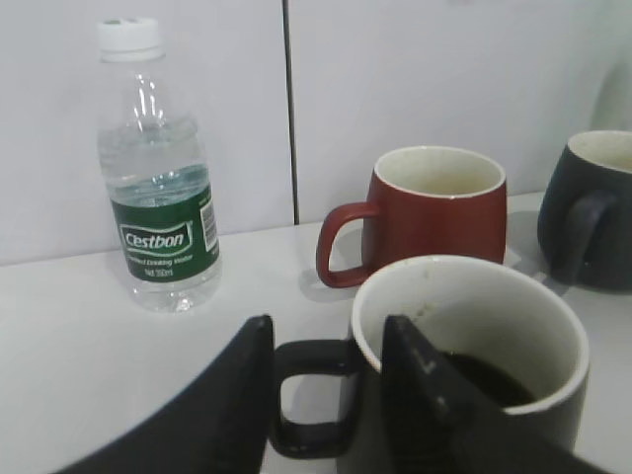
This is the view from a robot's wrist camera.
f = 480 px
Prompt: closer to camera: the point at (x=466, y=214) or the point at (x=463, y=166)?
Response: It looks like the point at (x=466, y=214) is nearer.

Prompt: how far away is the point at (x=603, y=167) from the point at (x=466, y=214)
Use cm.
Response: My estimate is 9.9 cm.

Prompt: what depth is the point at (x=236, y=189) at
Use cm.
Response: Its depth is about 38.7 cm.

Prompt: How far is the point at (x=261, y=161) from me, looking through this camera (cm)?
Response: The camera is 38.1 cm from the point at (x=261, y=161).

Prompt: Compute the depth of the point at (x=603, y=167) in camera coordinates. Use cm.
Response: Its depth is about 29.5 cm.

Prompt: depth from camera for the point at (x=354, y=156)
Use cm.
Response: It's roughly 40.1 cm from the lens.

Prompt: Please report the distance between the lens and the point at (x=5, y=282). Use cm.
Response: It's about 34.8 cm away.

